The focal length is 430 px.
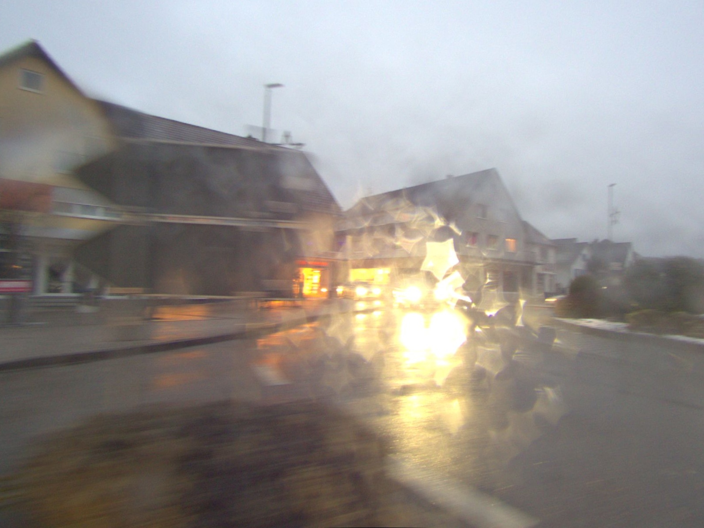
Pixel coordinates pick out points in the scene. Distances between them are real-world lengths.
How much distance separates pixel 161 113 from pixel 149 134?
0.53ft

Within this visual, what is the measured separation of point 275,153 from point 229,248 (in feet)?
2.14

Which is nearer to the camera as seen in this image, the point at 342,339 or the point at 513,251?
the point at 342,339

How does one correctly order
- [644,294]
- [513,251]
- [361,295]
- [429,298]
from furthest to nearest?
[513,251] → [361,295] → [429,298] → [644,294]

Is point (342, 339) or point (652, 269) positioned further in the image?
point (652, 269)

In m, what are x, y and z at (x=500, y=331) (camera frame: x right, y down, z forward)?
(3.68, 1.62, 10.53)

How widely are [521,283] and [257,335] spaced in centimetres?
4384

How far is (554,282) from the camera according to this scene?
5781 centimetres

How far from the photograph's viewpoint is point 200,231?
2.75m

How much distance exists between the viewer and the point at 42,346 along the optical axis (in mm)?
7434

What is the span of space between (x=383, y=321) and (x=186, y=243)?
10651 millimetres

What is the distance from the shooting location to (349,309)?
19102 millimetres

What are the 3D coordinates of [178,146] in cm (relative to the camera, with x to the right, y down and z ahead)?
(-107, -70, 275)

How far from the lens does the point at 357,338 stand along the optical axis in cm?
953

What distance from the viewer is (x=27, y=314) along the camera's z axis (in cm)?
1236

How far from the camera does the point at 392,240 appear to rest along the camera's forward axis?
4672 cm

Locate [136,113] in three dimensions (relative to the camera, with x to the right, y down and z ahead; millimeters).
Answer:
(-1279, -862, 2668)

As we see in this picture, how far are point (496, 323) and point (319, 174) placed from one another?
83.7 feet

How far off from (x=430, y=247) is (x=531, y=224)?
16411mm

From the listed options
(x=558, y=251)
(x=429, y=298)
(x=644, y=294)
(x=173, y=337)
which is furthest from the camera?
(x=558, y=251)

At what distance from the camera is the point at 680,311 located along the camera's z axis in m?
9.83

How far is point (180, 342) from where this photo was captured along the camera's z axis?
9055 millimetres

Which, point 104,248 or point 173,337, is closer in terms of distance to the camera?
point 104,248
